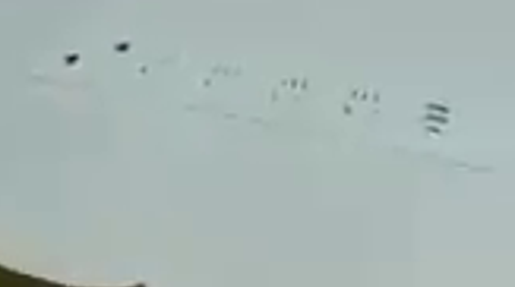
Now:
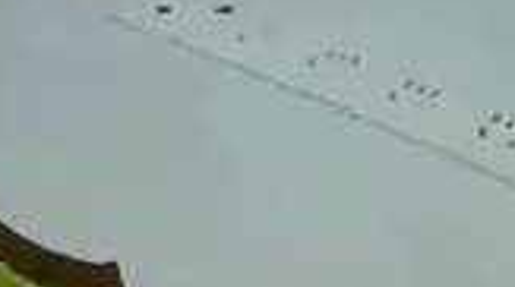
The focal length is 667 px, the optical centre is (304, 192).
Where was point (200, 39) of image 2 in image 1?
[104, 80]
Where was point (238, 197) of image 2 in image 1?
[194, 212]
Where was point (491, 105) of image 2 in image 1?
[348, 82]
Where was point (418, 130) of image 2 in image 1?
[299, 121]
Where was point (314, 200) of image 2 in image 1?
[246, 200]
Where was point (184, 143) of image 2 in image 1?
[138, 179]
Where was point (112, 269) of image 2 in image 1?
out of view
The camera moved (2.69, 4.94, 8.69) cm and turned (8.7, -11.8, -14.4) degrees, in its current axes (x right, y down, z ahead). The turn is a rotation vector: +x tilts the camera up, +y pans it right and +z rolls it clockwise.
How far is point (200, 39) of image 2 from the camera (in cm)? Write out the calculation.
Match in image 1: (104, 80)
Lens distortion: too large to triangulate
Depth by eye ≈ 31.4 cm
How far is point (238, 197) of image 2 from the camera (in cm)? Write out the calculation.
Match in image 1: (194, 212)
Lens distortion: small
With the camera's turn undone = (194, 212) rotated by (-8.7, 11.8, 14.4) degrees = (316, 302)
Parallax in y = 302 - 197 = 105 px
Pixels from centre = 302 - 192 = 110 px
Depth = (focal length × move down - pixels from centre × move ahead) / parallax = (667 × 4.94 - 110 × 8.69) / 105 = (3294.98 - 955.9) / 105 = 2339.08 / 105 = 22.3 cm
